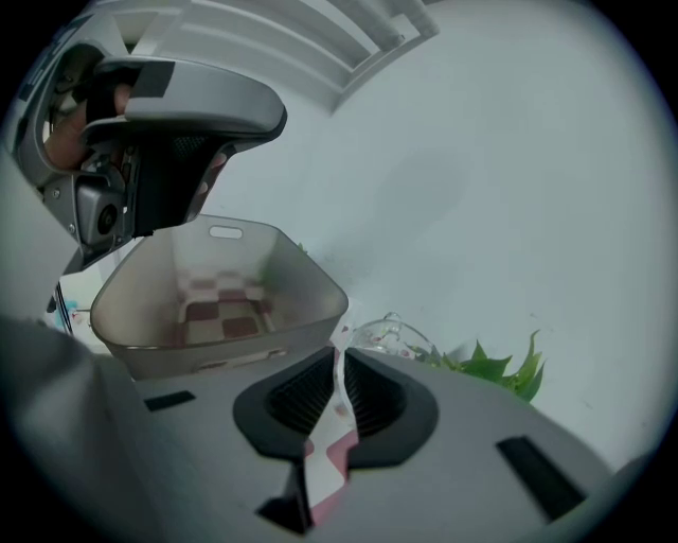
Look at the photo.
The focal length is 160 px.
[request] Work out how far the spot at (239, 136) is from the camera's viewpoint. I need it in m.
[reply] Around 0.063 m
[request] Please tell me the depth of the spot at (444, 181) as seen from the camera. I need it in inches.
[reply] Around 12.7 in
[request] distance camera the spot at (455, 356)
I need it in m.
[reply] Around 0.295 m
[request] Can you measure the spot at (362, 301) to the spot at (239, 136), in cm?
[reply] Around 49.9 cm
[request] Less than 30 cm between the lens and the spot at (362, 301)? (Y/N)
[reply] N
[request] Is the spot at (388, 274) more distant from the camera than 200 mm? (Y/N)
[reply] Y
